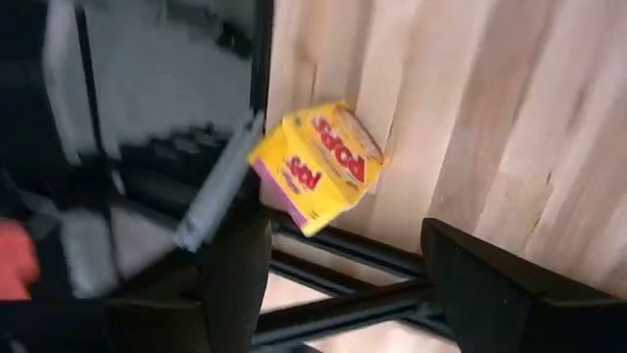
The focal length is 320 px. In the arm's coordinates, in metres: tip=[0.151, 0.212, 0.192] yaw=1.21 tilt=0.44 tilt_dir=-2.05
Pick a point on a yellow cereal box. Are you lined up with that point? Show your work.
Yellow cereal box: pixel (318, 160)
Spot straight below the gripper: (427, 134)
Error right in the picture ≈ -0.053 m
Error up in the picture ≈ -0.002 m
Picture right, in the arm's axes = (cos(yaw), sin(yaw)) = (cos(1.21), sin(1.21)) = (0.353, 0.936)
Picture up, in the arm's axes = (-sin(yaw), cos(yaw)) = (-0.936, 0.353)
Move = error right × picture right + error up × picture up = -0.053 × (0.353, 0.936) + (-0.002) × (-0.936, 0.353) = (-0.017, -0.050) m
Goal = tip + move = (0.151, 0.212) + (-0.017, -0.050) = (0.134, 0.162) m
Distance to move = √((-0.017)² + (-0.050)²) = 0.053 m
Lined up (within 0.02 m)? 0.053 ≥ 0.02, so no
